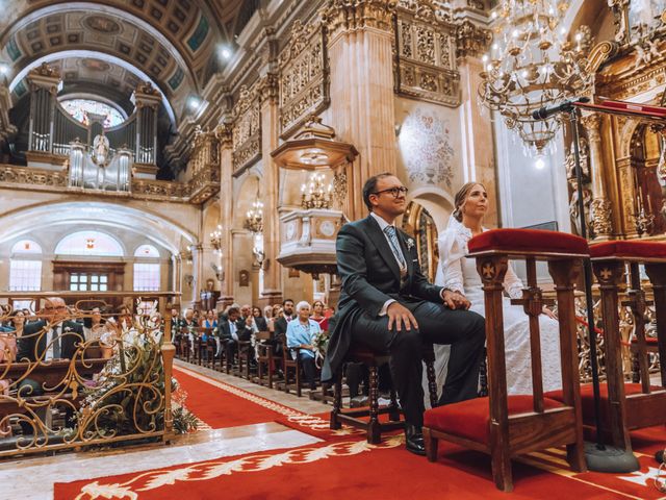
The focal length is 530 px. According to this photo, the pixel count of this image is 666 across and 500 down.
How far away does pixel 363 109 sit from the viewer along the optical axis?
348 inches

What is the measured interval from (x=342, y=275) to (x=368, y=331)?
0.35m

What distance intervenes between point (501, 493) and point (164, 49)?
21.3 metres

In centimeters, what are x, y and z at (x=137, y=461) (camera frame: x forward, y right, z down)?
(273, -101, 109)

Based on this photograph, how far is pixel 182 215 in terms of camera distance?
781 inches

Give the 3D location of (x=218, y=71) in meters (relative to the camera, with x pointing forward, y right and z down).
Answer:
(16.59, -3.62, -5.61)

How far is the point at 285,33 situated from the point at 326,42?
249 cm

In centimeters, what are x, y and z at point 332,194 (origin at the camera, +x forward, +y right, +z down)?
(947, -1, -100)

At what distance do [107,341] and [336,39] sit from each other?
745cm

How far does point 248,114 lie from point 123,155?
24.7 ft

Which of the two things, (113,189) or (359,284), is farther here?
(113,189)

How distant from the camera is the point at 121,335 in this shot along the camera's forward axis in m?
3.41

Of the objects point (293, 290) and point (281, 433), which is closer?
point (281, 433)

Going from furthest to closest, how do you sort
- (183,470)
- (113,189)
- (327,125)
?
(113,189), (327,125), (183,470)

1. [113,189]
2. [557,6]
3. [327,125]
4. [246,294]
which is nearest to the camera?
[557,6]

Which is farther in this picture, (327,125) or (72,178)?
(72,178)

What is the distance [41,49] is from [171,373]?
21.4 metres

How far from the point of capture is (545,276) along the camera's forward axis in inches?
330

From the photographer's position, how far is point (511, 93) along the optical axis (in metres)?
7.43

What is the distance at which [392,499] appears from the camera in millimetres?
1924

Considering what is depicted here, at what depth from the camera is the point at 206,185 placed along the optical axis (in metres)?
17.2

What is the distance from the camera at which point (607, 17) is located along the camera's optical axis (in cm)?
846

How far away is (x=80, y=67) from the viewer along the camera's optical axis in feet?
73.5
